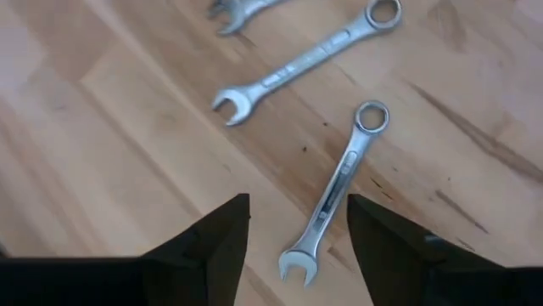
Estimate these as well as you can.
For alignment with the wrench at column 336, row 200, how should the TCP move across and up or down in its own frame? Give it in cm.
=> Aligning the claw with the wrench at column 336, row 200 in the tool frame takes 2.8 centimeters to the right and 2.9 centimeters down.
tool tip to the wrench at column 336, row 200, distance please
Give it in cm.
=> Distance from the claw tips to the wrench at column 336, row 200 is estimated at 6.4 centimeters.
